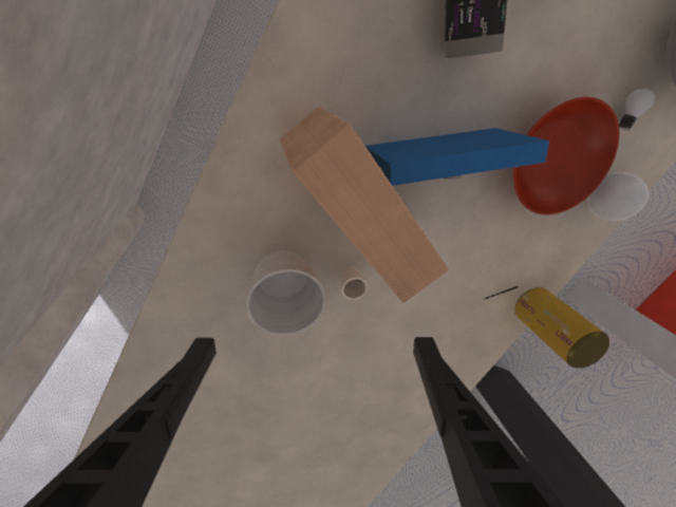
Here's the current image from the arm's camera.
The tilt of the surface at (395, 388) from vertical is 90 degrees.
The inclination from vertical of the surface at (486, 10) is 80 degrees.
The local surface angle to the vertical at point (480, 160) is 90 degrees.
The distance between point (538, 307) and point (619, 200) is 0.186 m.
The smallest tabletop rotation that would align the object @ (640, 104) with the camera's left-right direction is 74 degrees.
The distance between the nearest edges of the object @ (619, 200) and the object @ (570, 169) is 0.010 m.
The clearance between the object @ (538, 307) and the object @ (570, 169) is 0.148 m.
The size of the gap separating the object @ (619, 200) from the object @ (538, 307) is 0.135 m.
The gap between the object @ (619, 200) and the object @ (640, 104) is 0.054 m.
